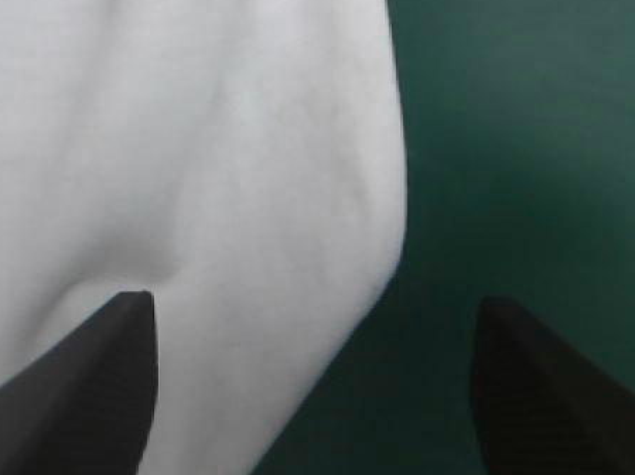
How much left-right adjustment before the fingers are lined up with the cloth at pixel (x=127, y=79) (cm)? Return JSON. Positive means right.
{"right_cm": -3.6}
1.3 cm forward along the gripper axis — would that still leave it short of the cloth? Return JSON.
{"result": true}
